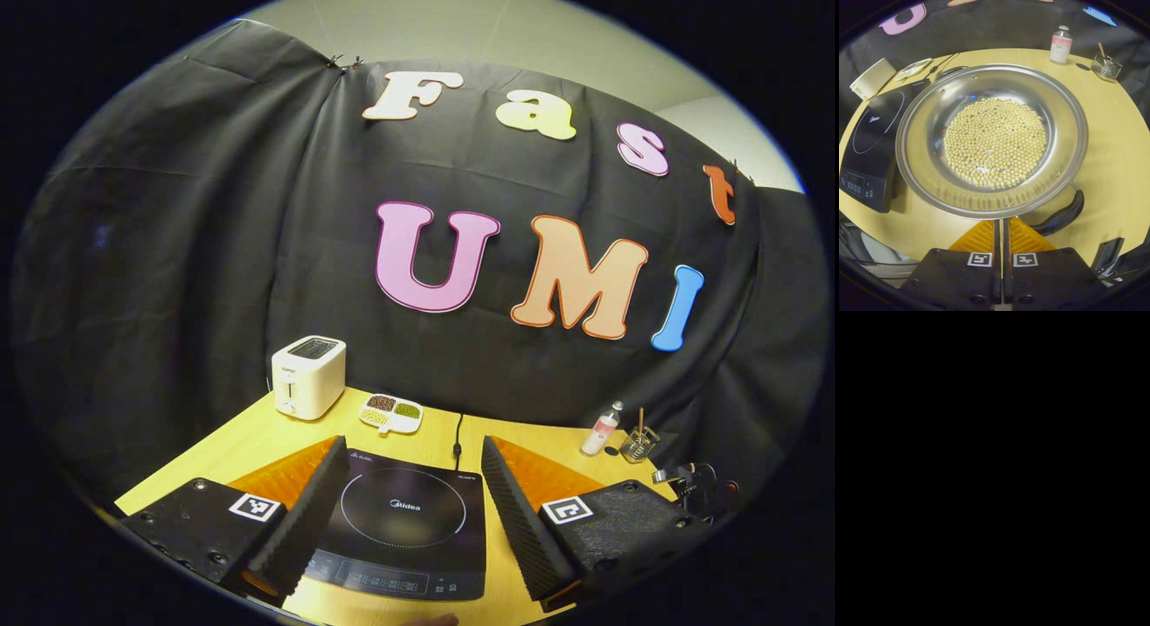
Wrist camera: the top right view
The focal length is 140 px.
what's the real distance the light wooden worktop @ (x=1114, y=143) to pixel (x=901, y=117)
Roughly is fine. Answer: 16 inches
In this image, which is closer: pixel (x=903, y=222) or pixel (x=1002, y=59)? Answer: pixel (x=903, y=222)
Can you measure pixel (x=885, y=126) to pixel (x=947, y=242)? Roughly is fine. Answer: 10 inches
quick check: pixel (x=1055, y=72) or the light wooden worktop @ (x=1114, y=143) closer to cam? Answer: the light wooden worktop @ (x=1114, y=143)
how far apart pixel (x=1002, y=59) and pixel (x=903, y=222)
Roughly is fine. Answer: 21 inches
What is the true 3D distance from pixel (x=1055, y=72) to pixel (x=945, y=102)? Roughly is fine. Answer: 12 inches
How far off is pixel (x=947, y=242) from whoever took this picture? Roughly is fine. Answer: 6 inches
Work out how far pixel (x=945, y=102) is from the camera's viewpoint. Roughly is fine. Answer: 8 inches
